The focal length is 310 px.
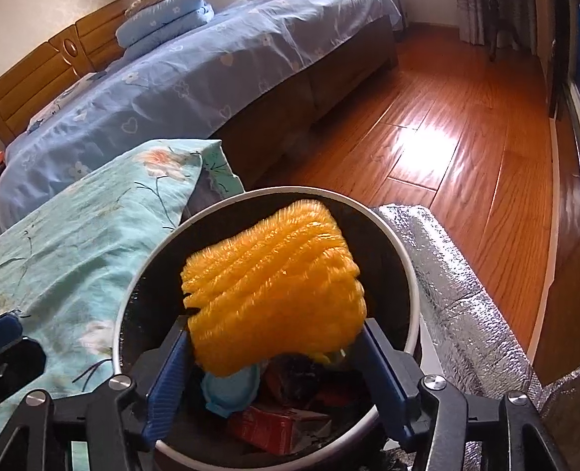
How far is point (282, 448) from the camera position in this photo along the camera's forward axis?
0.185 meters

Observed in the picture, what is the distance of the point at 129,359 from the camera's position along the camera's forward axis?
7.01 inches

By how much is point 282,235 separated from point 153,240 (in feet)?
0.626

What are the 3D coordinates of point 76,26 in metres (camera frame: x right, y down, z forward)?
(-1.723, -1.759, 1.643)

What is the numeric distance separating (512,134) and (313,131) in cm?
77.8

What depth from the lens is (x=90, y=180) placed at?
34.8 cm

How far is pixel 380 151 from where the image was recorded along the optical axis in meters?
0.980

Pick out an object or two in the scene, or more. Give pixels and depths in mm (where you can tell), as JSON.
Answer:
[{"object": "yellow foam net", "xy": [272, 289]}, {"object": "crumpled red carton", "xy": [267, 424], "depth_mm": 205}]

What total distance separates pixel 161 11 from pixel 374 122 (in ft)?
4.204

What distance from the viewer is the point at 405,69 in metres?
1.378

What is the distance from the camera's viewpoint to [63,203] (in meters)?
0.337

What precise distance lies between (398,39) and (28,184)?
2.219 meters

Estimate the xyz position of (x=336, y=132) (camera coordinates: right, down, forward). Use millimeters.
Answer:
(180, -391, 1122)

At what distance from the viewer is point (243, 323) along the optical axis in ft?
0.333

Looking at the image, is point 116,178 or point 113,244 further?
point 116,178

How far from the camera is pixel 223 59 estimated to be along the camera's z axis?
26.89 inches

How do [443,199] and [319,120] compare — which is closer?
[443,199]

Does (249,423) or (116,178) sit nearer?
(249,423)
